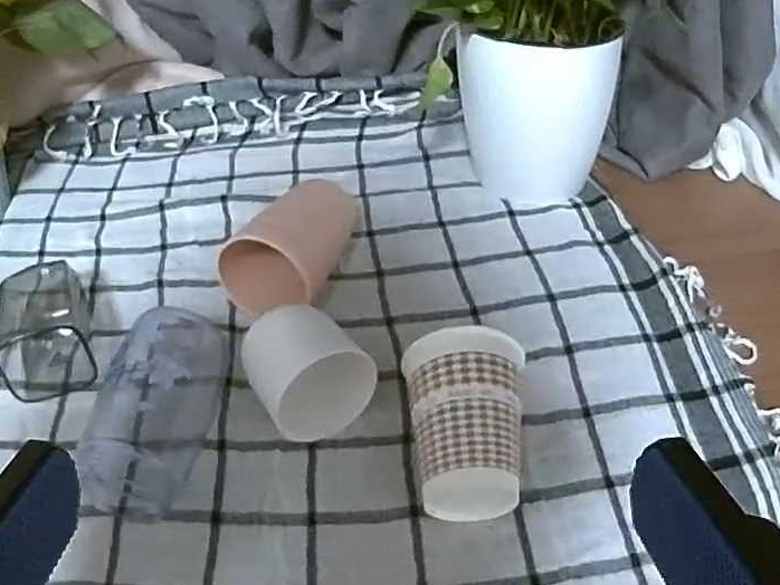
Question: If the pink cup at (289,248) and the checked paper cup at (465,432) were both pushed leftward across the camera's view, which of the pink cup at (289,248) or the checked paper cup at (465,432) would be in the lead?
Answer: the pink cup

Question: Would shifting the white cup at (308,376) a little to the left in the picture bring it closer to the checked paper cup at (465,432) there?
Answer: no

